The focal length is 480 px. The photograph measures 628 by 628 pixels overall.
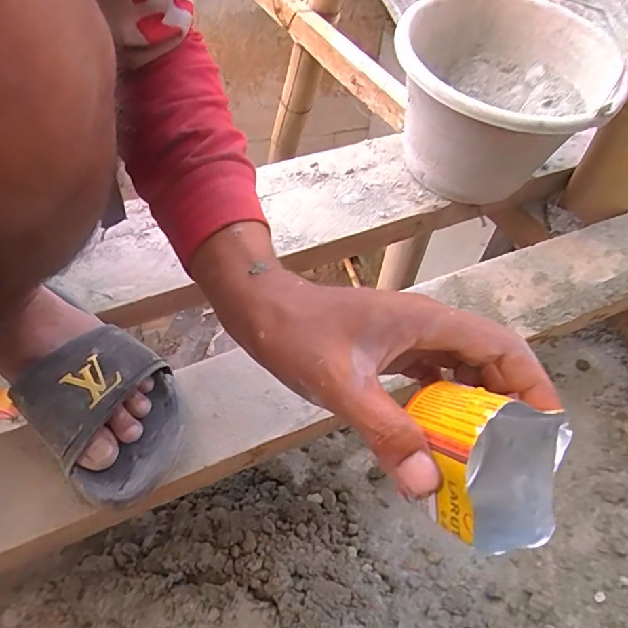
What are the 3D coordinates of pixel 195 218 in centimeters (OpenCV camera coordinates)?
(-7.3, -5.9, 29.4)

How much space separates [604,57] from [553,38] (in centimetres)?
5.9

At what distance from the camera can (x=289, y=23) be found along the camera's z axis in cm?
99.5

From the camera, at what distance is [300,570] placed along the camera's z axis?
0.458 meters

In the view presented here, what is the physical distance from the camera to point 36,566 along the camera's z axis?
1.649ft

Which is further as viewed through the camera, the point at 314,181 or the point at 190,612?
the point at 314,181

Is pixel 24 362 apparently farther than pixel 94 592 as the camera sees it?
No

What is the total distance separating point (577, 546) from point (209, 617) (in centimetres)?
37.1

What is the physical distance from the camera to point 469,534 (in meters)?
0.200

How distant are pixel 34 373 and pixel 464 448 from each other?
33.5cm

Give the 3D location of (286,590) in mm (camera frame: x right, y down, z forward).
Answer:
(-25, 248, 441)

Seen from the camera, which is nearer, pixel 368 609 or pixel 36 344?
pixel 36 344

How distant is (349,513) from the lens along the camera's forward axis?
52.6 cm

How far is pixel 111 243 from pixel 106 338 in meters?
0.160

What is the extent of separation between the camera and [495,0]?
20.25 inches

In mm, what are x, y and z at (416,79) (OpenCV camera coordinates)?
(101, -232, 467)

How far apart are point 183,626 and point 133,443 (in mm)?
182

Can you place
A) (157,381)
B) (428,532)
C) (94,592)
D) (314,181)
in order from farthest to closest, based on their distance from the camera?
1. (314,181)
2. (428,532)
3. (94,592)
4. (157,381)

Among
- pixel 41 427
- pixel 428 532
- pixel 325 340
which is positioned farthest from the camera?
pixel 428 532

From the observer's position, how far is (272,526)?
0.494m

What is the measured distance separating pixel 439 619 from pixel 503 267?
0.353 m

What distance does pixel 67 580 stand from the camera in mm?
477

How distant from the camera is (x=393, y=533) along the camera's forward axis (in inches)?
20.34
